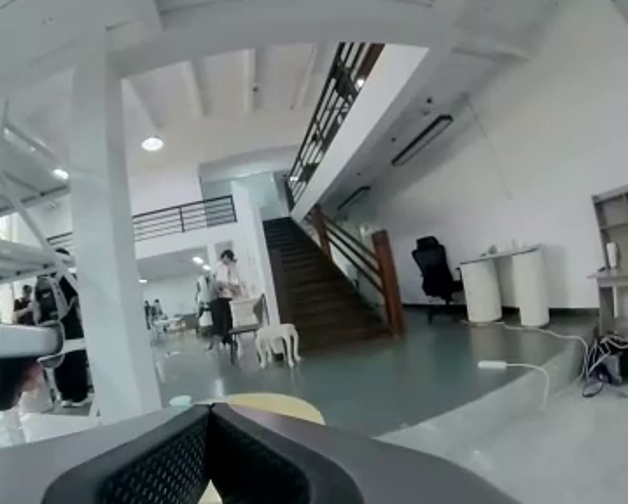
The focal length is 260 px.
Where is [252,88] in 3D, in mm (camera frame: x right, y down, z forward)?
(-1176, -3775, 5469)

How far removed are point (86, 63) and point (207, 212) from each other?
5.027 metres

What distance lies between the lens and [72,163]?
874mm

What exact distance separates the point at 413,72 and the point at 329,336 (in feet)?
9.315

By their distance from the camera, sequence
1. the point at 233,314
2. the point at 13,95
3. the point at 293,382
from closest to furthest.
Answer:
the point at 13,95 < the point at 293,382 < the point at 233,314

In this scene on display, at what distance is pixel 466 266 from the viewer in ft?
10.178

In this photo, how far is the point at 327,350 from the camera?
293.8cm

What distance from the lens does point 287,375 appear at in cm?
230.9

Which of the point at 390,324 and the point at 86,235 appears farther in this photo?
the point at 390,324

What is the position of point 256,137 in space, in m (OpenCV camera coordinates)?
(-1.322, -2.921, 6.328)

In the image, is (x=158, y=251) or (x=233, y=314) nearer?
(x=233, y=314)

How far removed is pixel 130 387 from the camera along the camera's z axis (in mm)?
829

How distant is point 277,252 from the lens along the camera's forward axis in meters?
2.956

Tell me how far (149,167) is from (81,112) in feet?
17.887

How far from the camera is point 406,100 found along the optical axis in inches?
98.07

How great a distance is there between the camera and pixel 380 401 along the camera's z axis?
1627mm

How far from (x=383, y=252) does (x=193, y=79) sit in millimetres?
4991
